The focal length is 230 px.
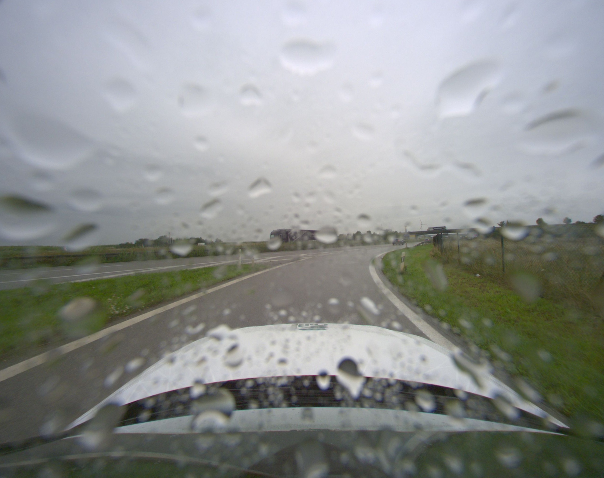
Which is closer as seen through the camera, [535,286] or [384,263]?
[535,286]

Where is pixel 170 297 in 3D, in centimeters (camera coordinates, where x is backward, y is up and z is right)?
(-581, -153, -349)

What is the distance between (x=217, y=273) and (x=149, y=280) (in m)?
2.45

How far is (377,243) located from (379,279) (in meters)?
58.2

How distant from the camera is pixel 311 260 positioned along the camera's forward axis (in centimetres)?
1605

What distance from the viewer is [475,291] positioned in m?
6.35

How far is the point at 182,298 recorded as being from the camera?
599cm

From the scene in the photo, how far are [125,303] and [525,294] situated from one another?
373 inches

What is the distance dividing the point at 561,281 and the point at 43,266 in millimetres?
24817

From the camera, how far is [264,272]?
10.6 m

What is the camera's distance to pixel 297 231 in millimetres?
47871

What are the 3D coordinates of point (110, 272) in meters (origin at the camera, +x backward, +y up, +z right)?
(-11.25, -1.71, -9.77)

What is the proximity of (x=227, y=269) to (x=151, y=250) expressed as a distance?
14020mm

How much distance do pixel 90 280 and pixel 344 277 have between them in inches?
362

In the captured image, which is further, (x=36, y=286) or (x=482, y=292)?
(x=36, y=286)

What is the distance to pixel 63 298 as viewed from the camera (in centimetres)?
649

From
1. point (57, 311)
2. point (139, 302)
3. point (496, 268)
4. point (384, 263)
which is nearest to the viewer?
point (139, 302)

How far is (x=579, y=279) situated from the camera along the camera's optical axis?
4.62 meters

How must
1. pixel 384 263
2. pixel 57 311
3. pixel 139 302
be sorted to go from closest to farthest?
pixel 139 302, pixel 57 311, pixel 384 263

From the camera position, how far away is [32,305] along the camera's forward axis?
235 inches

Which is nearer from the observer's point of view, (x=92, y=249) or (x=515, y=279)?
(x=515, y=279)

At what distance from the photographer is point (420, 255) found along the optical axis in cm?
1963

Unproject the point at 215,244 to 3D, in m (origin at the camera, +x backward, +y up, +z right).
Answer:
(-26.53, -0.75, -10.62)
